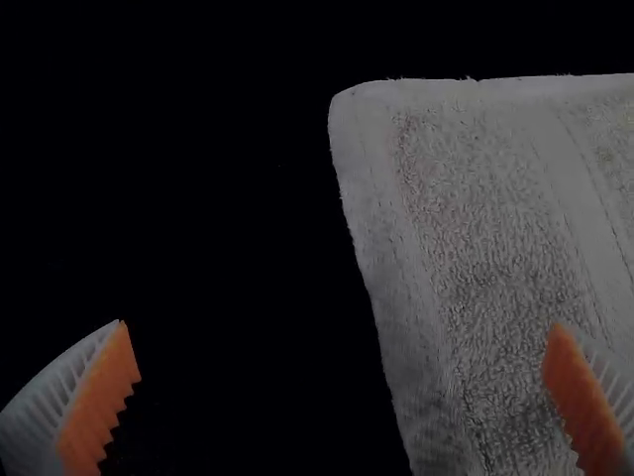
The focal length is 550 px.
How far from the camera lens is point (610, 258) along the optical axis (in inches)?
6.13

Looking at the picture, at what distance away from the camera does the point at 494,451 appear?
0.435ft

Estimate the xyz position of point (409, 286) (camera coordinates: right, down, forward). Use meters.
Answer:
(0.018, 0.011, 0.150)

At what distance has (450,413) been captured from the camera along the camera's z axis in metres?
0.137

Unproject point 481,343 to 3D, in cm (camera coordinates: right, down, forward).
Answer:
(3.7, 2.6, 14.4)

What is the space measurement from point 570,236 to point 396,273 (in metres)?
0.057

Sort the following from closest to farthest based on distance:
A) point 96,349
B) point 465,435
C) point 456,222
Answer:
point 96,349 → point 465,435 → point 456,222

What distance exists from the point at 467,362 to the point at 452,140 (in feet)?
0.234

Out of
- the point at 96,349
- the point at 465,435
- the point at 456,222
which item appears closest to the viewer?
the point at 96,349

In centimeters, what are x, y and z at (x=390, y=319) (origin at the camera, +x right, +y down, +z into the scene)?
(1.2, 1.9, 14.6)

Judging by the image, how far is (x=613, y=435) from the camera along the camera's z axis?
84 millimetres

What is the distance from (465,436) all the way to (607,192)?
3.73 inches

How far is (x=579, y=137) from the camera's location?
6.84 inches

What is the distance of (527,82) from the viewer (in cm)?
18.3

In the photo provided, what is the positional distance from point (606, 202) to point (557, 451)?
84mm

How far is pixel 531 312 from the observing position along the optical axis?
148mm

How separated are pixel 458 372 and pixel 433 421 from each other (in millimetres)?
15

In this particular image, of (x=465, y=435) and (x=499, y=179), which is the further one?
(x=499, y=179)

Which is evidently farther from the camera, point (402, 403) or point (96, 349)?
point (402, 403)

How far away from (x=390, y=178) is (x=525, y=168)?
4.5 centimetres

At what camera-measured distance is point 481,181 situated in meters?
0.165

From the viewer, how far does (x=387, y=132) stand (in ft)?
0.559
